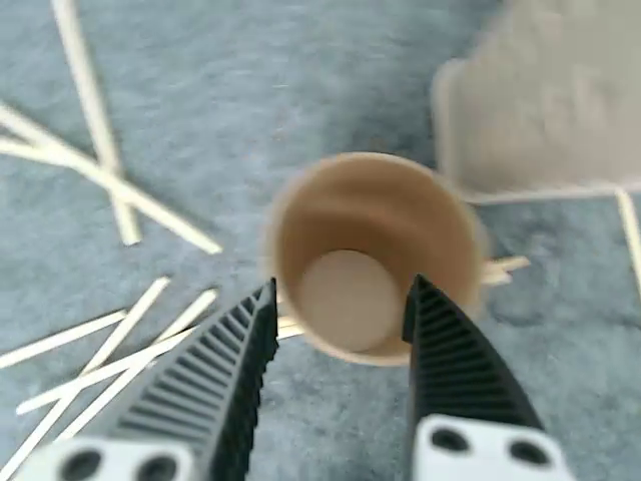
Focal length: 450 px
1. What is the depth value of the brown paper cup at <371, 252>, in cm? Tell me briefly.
About 22.9 centimeters.
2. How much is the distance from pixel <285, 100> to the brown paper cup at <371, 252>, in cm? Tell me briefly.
About 9.0 centimeters.
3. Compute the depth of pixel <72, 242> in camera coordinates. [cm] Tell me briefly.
Estimated at 23.7 centimeters.
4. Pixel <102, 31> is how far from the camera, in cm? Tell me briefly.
Somewhere near 23.3 centimeters.
